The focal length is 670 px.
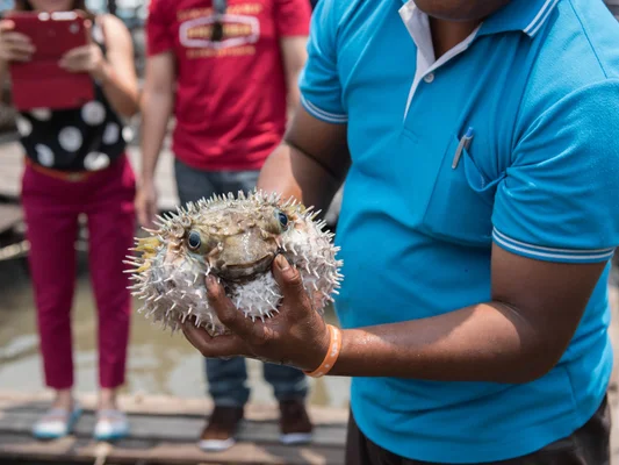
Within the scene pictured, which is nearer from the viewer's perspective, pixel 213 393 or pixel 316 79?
pixel 316 79

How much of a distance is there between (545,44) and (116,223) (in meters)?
2.46

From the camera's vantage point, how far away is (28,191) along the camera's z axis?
10.6ft

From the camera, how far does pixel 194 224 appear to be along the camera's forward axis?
1302 millimetres

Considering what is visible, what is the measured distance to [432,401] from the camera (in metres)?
1.63

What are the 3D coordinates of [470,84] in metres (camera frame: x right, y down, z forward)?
(0.34, -0.31, 1.39)

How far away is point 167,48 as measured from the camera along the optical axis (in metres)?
3.35

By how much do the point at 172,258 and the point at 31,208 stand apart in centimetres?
221

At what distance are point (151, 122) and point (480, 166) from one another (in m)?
2.43

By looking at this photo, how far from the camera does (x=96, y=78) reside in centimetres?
313

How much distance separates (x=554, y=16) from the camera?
133cm

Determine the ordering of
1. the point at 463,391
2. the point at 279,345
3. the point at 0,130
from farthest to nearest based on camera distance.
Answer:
the point at 0,130, the point at 463,391, the point at 279,345

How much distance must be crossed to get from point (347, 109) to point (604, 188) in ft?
2.33

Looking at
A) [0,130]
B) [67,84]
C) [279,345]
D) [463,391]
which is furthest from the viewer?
[0,130]

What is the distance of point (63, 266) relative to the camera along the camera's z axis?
333 centimetres

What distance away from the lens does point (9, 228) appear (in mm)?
7117

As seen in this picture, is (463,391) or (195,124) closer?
(463,391)

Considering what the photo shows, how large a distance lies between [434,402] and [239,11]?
2224 mm

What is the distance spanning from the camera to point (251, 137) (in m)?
3.32

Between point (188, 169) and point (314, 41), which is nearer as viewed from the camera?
point (314, 41)

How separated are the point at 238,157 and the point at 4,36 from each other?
117 centimetres

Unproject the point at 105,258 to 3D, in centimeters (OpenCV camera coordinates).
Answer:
(-100, 13, 330)

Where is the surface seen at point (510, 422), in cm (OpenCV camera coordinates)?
(48, 45, 159)
